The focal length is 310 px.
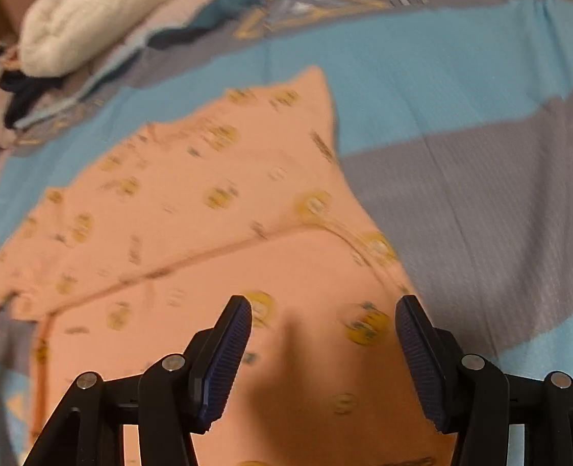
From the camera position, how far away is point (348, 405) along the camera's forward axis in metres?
0.14

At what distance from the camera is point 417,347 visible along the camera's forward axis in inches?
3.44

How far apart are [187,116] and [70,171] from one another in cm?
20.7

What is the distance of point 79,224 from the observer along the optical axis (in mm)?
298

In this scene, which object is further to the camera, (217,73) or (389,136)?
(217,73)

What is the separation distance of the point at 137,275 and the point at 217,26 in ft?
1.51

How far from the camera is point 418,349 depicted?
86 millimetres

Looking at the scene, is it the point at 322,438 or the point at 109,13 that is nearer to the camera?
the point at 322,438

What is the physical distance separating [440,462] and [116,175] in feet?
1.25

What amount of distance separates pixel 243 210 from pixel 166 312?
0.09 m

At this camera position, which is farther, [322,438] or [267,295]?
[267,295]

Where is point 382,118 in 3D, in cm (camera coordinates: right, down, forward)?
(7.8, -9.5, 24.1)

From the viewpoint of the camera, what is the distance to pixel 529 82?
0.21 meters

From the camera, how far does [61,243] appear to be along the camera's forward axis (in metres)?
0.29

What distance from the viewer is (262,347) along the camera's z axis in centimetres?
17.4

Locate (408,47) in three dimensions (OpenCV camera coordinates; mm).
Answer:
(129, -205, 286)

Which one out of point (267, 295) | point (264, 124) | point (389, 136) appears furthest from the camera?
point (264, 124)

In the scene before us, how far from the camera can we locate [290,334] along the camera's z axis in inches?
6.81

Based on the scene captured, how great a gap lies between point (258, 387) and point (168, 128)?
0.29m

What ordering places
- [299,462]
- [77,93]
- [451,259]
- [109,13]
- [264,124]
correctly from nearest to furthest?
1. [299,462]
2. [451,259]
3. [264,124]
4. [109,13]
5. [77,93]

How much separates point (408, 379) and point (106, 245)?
27.1 cm

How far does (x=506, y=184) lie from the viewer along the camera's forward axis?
0.567 feet

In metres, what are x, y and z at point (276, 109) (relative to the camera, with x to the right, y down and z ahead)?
(-0.011, -0.112, 0.275)
